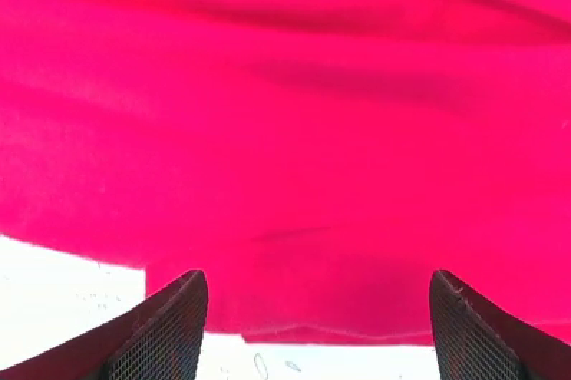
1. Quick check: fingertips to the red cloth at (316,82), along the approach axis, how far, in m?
0.072 m
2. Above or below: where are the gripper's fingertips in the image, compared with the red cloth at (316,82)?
below
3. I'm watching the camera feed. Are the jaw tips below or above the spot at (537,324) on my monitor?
above
